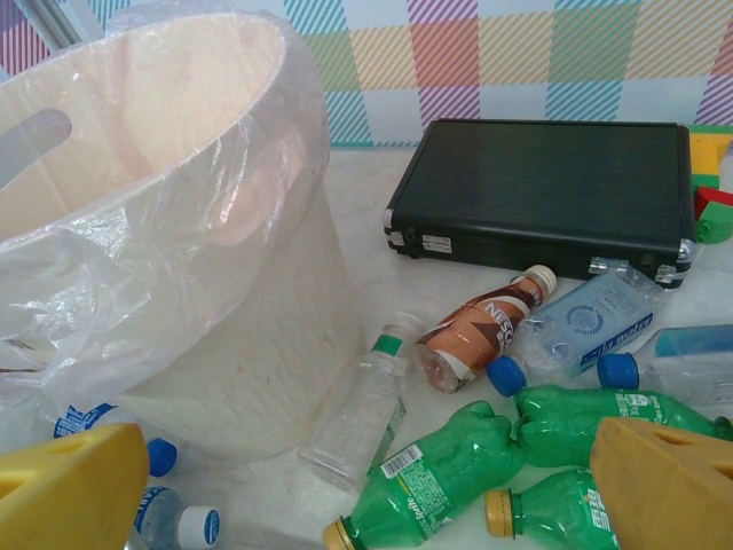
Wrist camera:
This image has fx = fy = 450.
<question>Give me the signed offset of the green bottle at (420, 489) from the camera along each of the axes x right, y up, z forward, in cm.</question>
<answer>[4.1, -14.8, 31.0]</answer>
